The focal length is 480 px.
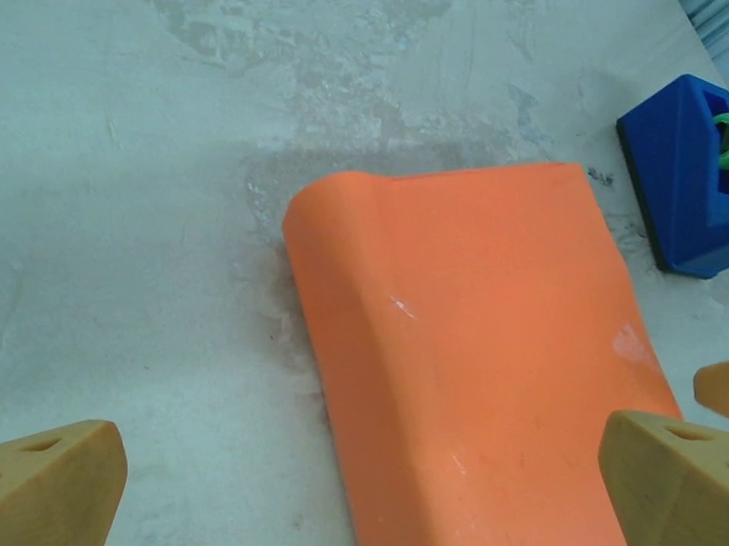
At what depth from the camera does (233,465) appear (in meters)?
0.203

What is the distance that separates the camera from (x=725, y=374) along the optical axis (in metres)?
0.220

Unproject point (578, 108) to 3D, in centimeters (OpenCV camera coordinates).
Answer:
(19.0, -14.6, 42.2)

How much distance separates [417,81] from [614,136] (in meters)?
0.207

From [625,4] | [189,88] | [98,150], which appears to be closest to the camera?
[98,150]

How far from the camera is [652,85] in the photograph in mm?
501

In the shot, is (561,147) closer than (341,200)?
No

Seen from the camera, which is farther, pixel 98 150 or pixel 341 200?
pixel 98 150

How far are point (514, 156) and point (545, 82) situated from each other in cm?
10.6

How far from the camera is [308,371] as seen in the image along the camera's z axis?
231 millimetres

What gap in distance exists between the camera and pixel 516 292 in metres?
0.210

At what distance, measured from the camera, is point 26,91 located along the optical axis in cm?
22.0

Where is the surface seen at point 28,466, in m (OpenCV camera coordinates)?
(-0.051, 0.030, 0.072)

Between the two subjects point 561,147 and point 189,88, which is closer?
point 189,88

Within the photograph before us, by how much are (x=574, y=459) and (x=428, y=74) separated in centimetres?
27.4

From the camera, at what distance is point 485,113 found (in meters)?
0.363

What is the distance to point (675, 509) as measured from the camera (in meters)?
0.075

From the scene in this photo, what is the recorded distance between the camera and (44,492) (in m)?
0.073

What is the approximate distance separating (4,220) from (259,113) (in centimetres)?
13.8

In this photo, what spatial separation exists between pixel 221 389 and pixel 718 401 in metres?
0.227

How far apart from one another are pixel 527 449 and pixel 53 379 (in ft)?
0.611

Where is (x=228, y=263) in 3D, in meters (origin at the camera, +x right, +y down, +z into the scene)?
(-0.067, -0.005, 0.234)

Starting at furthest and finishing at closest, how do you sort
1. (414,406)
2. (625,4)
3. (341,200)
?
(625,4) > (341,200) > (414,406)
